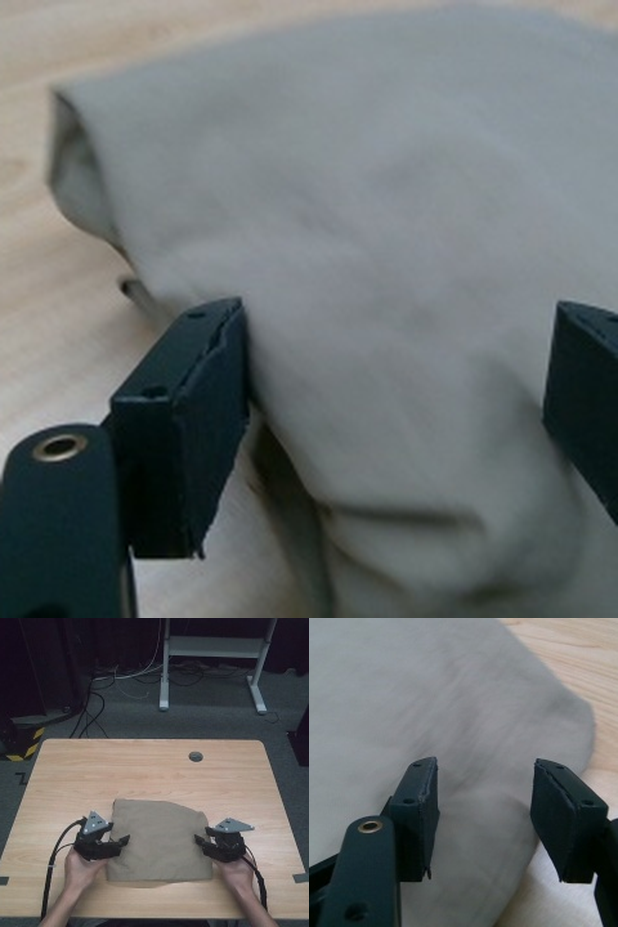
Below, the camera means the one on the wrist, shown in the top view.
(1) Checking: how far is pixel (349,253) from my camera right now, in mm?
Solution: Roughly 134 millimeters.
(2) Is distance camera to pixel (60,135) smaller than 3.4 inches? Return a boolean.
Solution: False
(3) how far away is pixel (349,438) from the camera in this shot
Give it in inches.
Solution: 3.8 inches, roughly.
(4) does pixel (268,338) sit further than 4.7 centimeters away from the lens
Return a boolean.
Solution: True
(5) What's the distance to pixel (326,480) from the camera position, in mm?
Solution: The camera is 94 millimeters from pixel (326,480).
